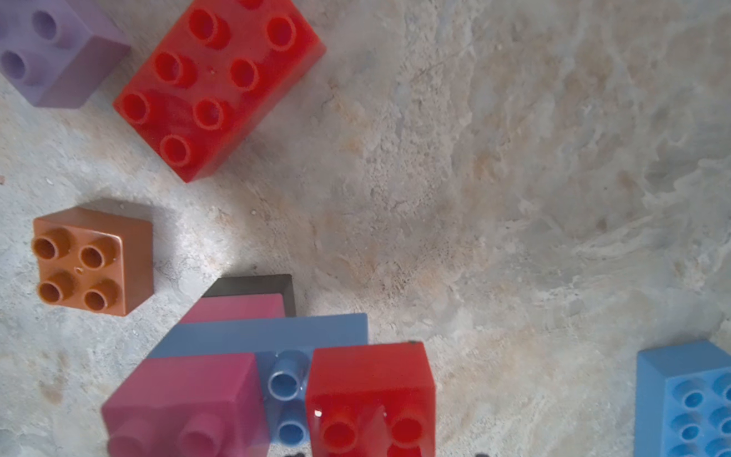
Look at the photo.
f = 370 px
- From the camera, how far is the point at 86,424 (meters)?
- 0.184 meters.
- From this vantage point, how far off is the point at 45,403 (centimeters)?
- Roughly 18.2 centimeters.
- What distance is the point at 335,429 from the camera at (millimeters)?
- It's 81 millimeters away.
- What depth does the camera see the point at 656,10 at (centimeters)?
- It's 13.1 centimeters away.
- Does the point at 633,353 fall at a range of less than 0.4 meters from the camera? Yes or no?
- yes
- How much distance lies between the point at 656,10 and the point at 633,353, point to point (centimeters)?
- About 13.1 centimeters.
